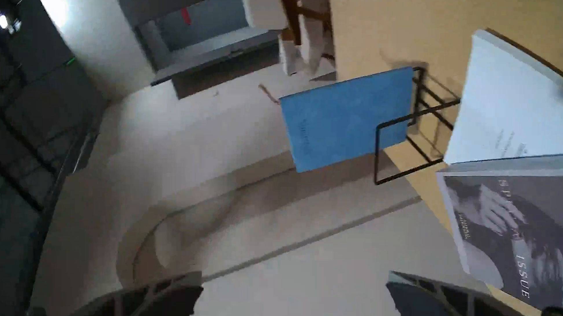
depth from camera for the blue book at (344,118)
1. 45.3 cm
2. 21.0 cm
3. 9.7 cm
Answer: 1
How long is the blue book at (344,118) in actual size?
1. 22.0 cm
2. 5.9 cm
3. 11.4 cm
4. 42.5 cm
Answer: 1
Can you tell me whether the thick grey photo-cover book at (560,234) or the large thin white book at (515,102) is closer to the camera?
1. the large thin white book
2. the thick grey photo-cover book
Answer: 2
